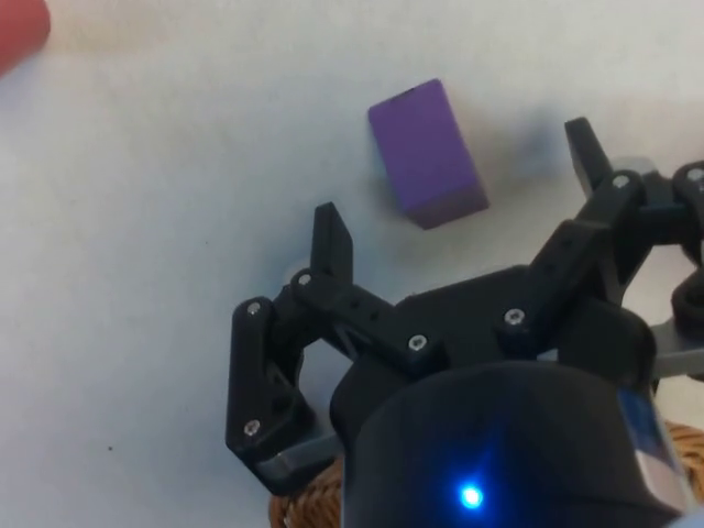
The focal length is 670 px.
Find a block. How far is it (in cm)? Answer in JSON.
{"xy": [428, 152], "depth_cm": 23.5}
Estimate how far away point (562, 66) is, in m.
0.235
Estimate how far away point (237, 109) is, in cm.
25.0
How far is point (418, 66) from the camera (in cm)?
23.7
